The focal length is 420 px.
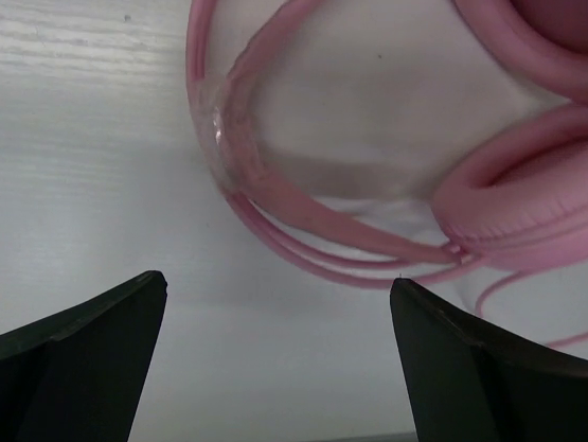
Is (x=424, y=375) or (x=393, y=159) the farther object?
(x=393, y=159)

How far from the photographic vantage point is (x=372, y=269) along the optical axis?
259mm

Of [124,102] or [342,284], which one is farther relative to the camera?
[342,284]

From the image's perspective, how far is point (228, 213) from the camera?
0.229 metres

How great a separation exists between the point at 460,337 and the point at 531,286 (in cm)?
24.4

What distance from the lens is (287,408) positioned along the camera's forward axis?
28.1 cm

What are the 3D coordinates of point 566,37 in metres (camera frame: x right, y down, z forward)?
(0.124, -0.083, 0.191)

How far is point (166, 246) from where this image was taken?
227 mm

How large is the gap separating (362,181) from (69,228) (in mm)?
160

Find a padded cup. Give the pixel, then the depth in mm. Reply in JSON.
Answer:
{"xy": [547, 196], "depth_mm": 162}

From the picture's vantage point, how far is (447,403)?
0.092 m

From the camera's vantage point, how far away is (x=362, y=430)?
0.995 ft

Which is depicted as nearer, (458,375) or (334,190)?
(458,375)

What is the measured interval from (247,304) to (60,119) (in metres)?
0.139

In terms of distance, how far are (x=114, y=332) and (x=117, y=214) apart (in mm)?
119

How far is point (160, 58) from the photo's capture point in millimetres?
197

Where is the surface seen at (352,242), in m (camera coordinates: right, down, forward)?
(0.027, 0.010, 0.196)

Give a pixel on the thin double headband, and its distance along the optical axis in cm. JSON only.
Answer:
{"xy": [309, 215], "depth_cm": 19.0}

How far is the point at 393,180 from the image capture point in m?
0.243
